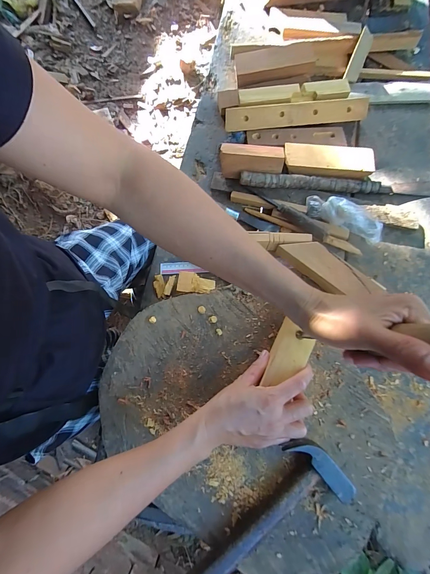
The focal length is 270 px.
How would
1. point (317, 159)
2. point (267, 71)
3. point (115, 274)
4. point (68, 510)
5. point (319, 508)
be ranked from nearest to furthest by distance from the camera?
1. point (68, 510)
2. point (319, 508)
3. point (115, 274)
4. point (317, 159)
5. point (267, 71)

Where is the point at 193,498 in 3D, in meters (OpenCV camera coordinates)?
(-0.029, 0.282, 0.367)

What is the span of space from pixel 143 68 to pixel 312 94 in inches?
55.58

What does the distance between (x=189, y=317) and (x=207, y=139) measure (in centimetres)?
57.5

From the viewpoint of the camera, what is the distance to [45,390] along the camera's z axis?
1.019 feet

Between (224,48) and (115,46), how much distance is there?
1.33 meters

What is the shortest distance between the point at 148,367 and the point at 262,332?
17.9 centimetres

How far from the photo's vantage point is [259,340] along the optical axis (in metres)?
0.41

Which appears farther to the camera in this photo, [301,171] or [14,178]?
[14,178]

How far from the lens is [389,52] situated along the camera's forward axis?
78.9 cm

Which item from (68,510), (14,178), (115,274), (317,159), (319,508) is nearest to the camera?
(68,510)

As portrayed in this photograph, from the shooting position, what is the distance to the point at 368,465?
0.37 metres

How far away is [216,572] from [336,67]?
1111 millimetres

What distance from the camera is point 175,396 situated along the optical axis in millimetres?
397

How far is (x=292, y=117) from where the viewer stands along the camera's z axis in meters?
0.70

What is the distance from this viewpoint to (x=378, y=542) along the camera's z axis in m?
0.51

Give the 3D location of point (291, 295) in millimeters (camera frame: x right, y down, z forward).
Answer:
(69, 8, 246)

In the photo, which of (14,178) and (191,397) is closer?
(191,397)

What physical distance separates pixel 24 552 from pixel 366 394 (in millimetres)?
409

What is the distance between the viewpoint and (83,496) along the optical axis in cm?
25.6

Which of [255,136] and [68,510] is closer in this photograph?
[68,510]

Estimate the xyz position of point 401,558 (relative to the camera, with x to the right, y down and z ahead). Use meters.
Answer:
(0.347, 0.504, 0.510)

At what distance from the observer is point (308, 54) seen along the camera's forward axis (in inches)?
29.60
